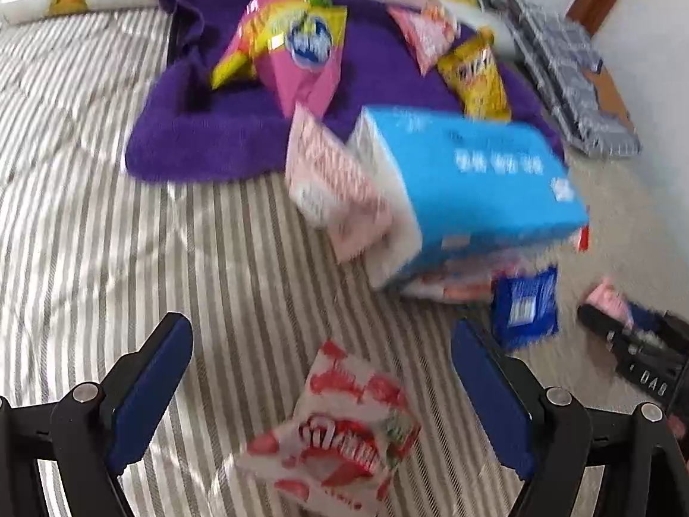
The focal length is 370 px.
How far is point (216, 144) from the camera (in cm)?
18.8
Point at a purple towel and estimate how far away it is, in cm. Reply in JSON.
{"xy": [208, 129], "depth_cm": 18.2}
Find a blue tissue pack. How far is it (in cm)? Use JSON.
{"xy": [475, 184], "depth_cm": 17.7}
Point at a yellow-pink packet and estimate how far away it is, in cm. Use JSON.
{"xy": [290, 47], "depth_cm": 19.8}
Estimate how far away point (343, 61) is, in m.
0.30
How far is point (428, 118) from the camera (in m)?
0.20
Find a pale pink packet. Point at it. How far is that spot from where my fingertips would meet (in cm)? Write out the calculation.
Where the fingertips would meet: pixel (321, 315), depth ~ 13.1 cm
Pale pink packet: pixel (332, 184), depth ~ 17.7 cm
Forward = object depth - fingertip depth = 17.7 - 13.1 = 4.6 cm
Right of the fingertips ~ 0.5 cm
Down from the fingertips ~ -5.2 cm
Straight-line distance = sqrt(forward**2 + right**2 + down**2) = sqrt(4.6**2 + 0.5**2 + (-5.2)**2) = 7.0 cm
